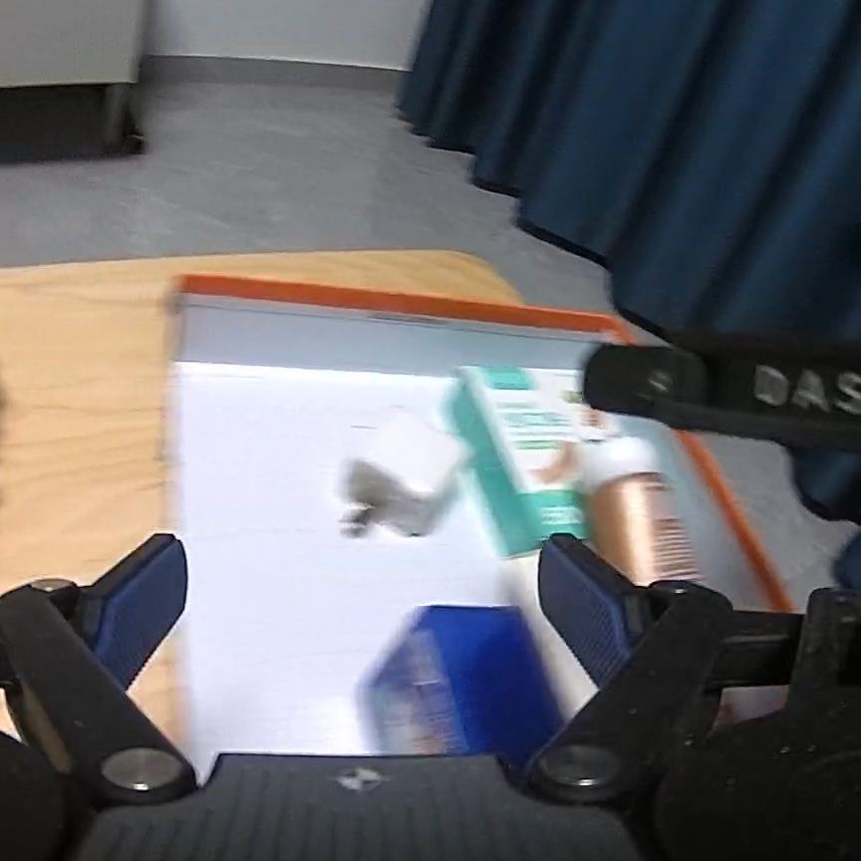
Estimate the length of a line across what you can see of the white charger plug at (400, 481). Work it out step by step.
Actual size: about 4.4 cm
Edge pixels: (386, 527), (422, 417)
Size in pixels = sqrt((422 - 386)^2 + (527 - 417)^2) = 116 px
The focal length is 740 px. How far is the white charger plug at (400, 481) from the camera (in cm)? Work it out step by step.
Depth = focal length * actual size / size in pixels = 740 * 4.4 / 116 = 28.1 cm
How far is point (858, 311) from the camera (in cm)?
88.4
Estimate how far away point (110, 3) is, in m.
0.988
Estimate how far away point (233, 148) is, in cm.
138.4
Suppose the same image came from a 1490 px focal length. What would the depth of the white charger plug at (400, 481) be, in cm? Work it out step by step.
Depth = focal length * actual size / size in pixels = 1490 * 4.4 / 116 = 56.5 cm
